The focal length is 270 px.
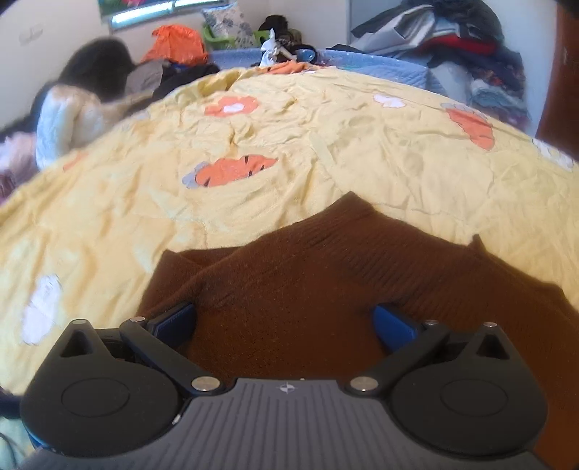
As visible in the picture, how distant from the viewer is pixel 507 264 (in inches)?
6.50

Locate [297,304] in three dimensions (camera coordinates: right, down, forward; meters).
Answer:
(0.005, 0.030, 0.133)

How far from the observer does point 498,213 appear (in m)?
0.212

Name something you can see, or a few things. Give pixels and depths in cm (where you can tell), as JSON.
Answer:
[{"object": "brown garment", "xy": [307, 289], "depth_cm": 13.8}, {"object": "white jacket", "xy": [68, 119]}, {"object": "bedspread", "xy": [290, 151], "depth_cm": 30.1}]

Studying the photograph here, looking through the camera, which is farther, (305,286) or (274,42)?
(274,42)

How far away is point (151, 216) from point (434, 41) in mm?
1830

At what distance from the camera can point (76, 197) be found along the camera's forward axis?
28.8cm

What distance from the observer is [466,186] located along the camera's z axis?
9.50 inches

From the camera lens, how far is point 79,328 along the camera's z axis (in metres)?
0.068

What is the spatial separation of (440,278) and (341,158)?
0.188 metres

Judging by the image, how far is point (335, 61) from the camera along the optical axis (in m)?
0.748

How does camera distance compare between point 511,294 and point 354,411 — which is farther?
point 511,294

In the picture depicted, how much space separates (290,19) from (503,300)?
9.863 ft

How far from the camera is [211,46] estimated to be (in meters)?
1.734

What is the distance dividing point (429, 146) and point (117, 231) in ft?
1.235

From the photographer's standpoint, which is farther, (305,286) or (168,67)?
(168,67)

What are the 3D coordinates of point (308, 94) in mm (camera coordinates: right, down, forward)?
(38, -271, 438)

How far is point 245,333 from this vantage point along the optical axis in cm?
12.5
